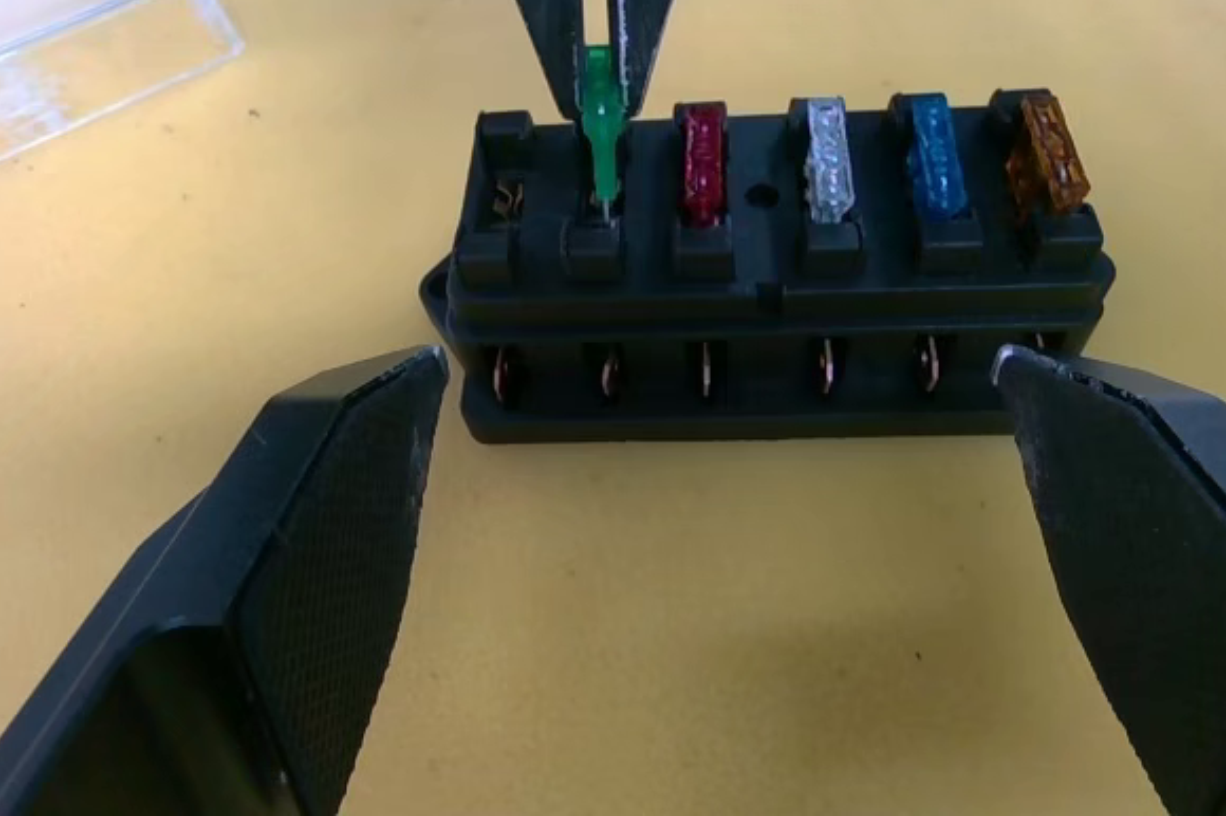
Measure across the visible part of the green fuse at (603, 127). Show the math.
Real size ≈ 2.4 cm
Edge pixels: (603, 45), (603, 212)
Size in pixels = 212 - 45 = 167 px
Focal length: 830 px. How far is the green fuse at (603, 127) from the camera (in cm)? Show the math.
Depth = focal length × real size / size in pixels = 830 × 2.4 / 167 = 11.9 cm
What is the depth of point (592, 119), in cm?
11.3
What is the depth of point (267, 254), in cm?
16.7
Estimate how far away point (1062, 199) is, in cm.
11.5
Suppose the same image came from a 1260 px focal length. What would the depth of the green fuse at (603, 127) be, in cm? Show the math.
Depth = focal length × real size / size in pixels = 1260 × 2.4 / 167 = 18.1 cm
